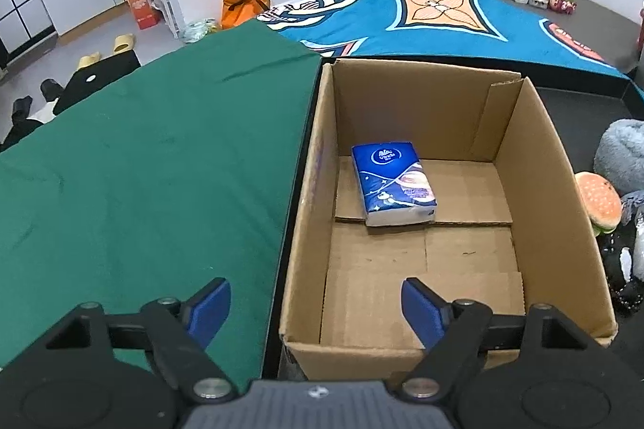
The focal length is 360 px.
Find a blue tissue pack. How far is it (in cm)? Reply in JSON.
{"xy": [393, 183], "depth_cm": 25.3}
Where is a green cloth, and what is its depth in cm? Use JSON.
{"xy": [120, 177], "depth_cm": 36.0}
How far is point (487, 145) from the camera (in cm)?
27.6
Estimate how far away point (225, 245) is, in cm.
28.9
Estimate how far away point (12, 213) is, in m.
0.350
